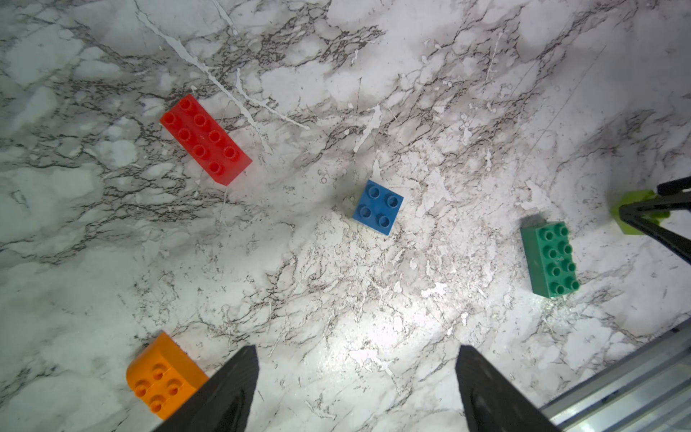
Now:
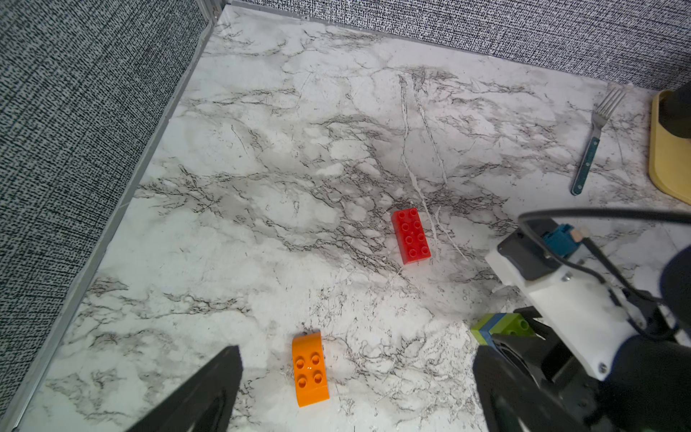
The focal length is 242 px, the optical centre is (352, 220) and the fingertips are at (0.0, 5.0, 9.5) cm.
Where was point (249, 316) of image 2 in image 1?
[61, 373]
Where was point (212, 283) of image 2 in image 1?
out of view
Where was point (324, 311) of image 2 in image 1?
[154, 307]
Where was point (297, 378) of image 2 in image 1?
[150, 403]
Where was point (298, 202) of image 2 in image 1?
[18, 190]
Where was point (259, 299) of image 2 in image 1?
[59, 347]
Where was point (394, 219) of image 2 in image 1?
[170, 131]
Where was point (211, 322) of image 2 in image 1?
out of view
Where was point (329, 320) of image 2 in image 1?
[167, 312]
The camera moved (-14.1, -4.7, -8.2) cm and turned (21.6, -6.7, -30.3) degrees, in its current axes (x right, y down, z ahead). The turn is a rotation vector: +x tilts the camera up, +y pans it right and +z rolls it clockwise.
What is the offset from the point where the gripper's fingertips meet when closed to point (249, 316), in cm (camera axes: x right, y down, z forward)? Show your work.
In image 1: (61, 373)
Lens distortion: small
Corrected for the turn = (61, 373) rotated by (-21.6, 6.7, 30.3) degrees = (16, 300)
Shift in x = 16 - 249 = -233 px
Pixels from centre = 16 - 352 = -336 px
Depth = (focal length * move right - pixels from centre * move ahead) / shift = (242 * (-14.1) - (-336) * (-8.2)) / (-233) = (-3412.2 - 2755.2) / (-233) = -6167.4 / (-233) = 26.5 cm
Right of the camera: about -11.4 cm
Down from the camera: about 9.9 cm
Offset = (right, down, depth) - fingertips = (-11.4, 9.9, 26.5) - (0.0, 5.0, 9.5) = (-11.4, 4.9, 17.0) cm
Between the fingers? no
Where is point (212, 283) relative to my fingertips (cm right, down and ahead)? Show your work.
In image 1: out of view, so can't triangulate
Depth by eye: about 27.9 cm
Right of the camera: about -16.3 cm
Down from the camera: about 6.9 cm
Offset = (right, down, depth) - fingertips = (-16.3, 6.9, 27.9) - (0.0, 5.0, 9.5) = (-16.3, 1.9, 18.4) cm
Between the fingers? no
